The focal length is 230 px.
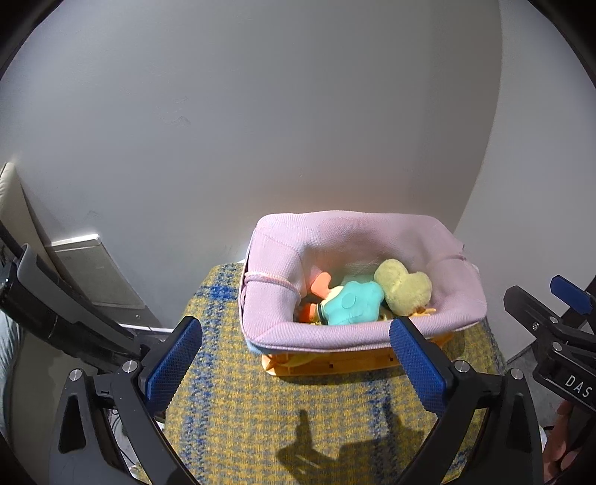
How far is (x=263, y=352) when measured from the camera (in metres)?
0.217

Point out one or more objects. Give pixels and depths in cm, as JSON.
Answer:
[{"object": "yellow-and-blue woven cushion", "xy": [298, 410], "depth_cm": 26.3}, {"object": "pink fabric-lined basket", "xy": [358, 328], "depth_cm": 20.6}]

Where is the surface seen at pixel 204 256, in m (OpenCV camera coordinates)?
(-0.210, 0.009, 0.503)

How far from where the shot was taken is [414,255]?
12.69 inches

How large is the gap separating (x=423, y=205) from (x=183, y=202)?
1.614 feet

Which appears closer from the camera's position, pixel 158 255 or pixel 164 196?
pixel 164 196

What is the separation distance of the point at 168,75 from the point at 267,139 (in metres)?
0.203

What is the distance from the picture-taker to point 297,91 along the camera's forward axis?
27.9 cm

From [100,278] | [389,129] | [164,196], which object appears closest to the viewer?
[389,129]

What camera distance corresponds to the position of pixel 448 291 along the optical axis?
24.4 cm

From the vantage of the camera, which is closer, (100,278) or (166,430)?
(166,430)

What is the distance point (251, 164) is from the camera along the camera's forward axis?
14.23 inches

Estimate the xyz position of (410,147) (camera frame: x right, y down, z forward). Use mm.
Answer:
(204, -188, 343)

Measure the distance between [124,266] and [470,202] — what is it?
0.911 m

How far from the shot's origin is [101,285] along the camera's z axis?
1.818 feet

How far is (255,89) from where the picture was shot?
0.273 m

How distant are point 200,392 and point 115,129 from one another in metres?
0.465

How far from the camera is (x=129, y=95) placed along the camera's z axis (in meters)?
0.237
